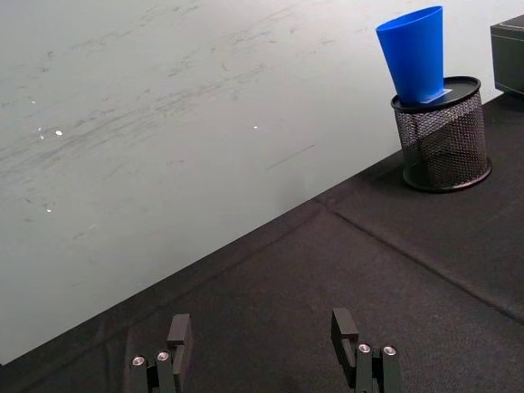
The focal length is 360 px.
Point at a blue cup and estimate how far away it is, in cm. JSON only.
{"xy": [412, 38], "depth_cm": 33.7}
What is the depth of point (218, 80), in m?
0.647
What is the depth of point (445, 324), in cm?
24.9
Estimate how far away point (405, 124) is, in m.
0.374
